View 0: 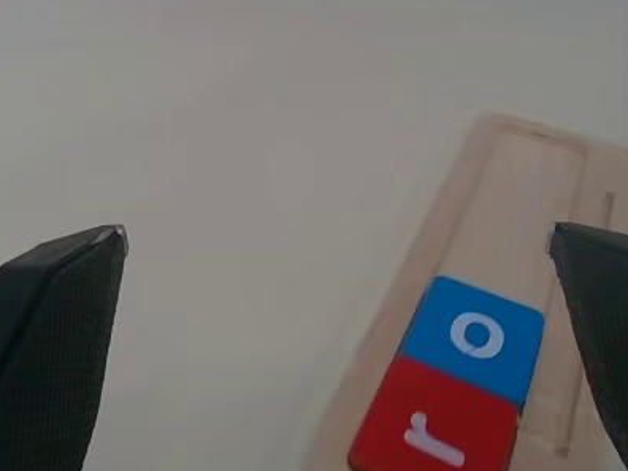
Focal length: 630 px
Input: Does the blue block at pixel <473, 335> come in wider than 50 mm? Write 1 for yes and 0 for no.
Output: 0
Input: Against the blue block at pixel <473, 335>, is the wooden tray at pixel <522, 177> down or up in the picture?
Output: up
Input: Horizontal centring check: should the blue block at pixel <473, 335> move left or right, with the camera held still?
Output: left
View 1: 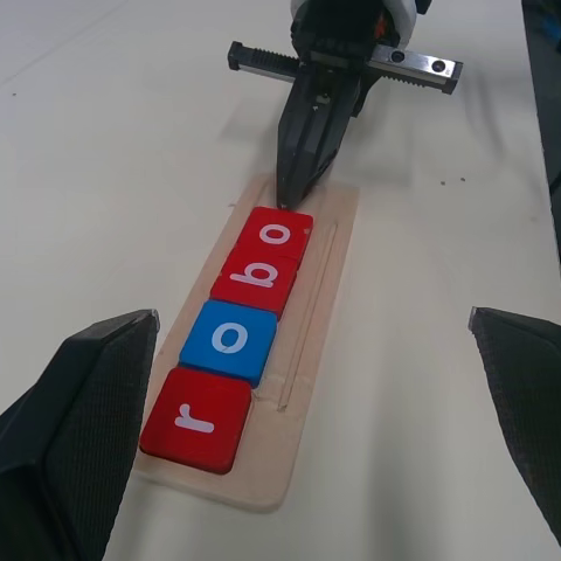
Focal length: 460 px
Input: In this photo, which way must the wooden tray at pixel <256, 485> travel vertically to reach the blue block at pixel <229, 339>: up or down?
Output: up
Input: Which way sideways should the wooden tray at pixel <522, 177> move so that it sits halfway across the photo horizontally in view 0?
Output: left
